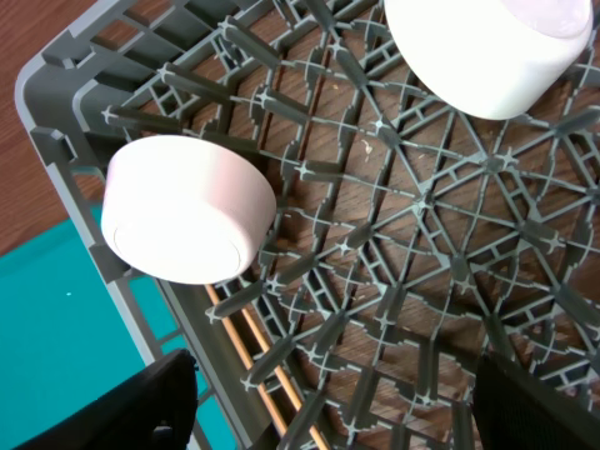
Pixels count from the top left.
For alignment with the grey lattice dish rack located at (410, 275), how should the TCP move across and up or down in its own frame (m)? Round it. right 0.06, then down 0.10
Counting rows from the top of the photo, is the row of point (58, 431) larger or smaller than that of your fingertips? larger
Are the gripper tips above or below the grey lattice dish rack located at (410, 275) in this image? below
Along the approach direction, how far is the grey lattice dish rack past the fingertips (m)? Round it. 0.20
